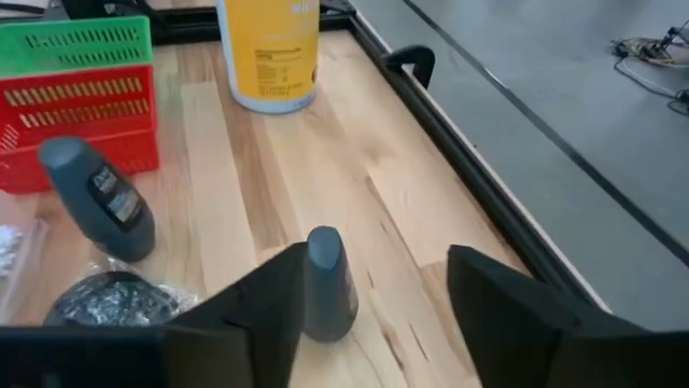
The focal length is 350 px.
Prompt: How far the fingers are from the small dark bottle near (103, 203)?
Response: 21.2 cm.

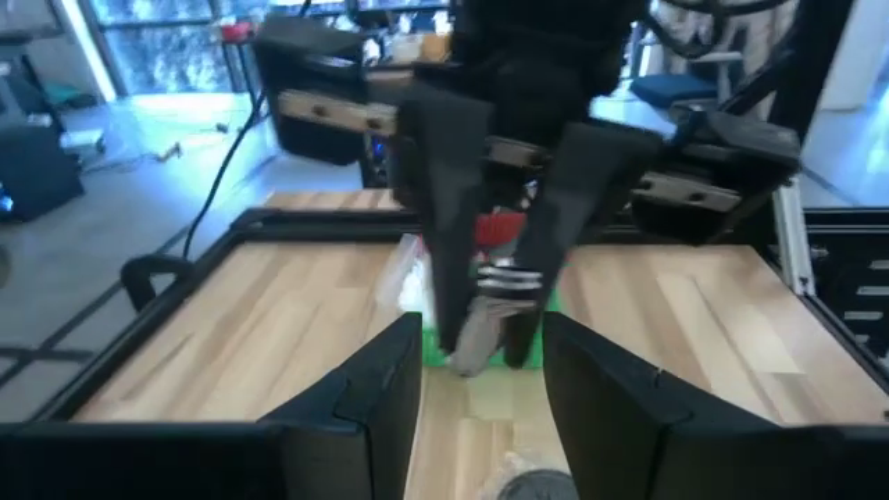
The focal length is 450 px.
Prompt: How far the fingers are from the black disc near (525, 481)?
Response: 26.8 cm.

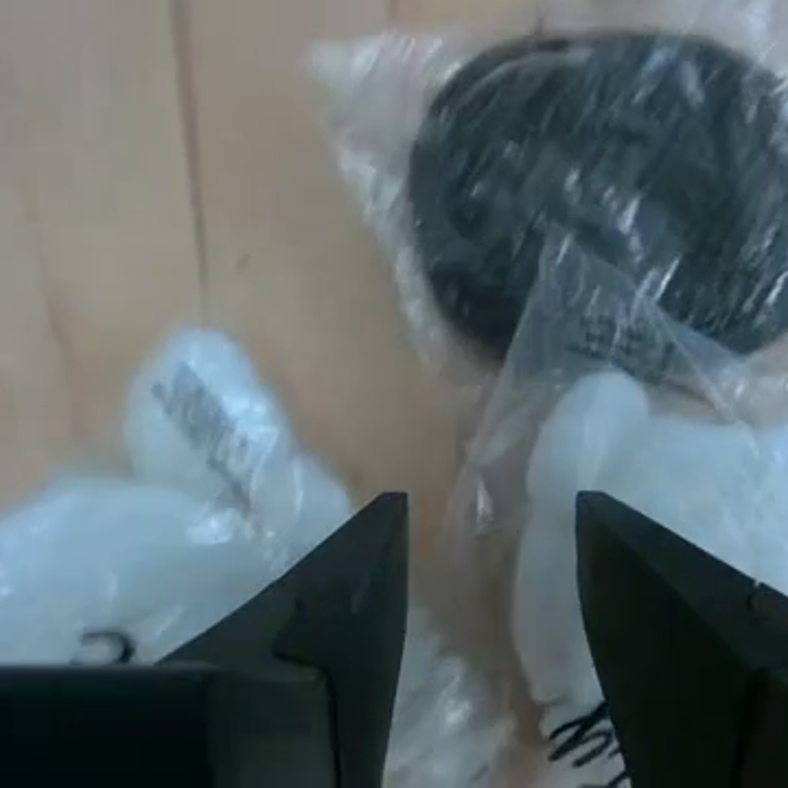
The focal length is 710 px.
Prompt: How far the fingers are from the black round disc?
Response: 8.2 cm.

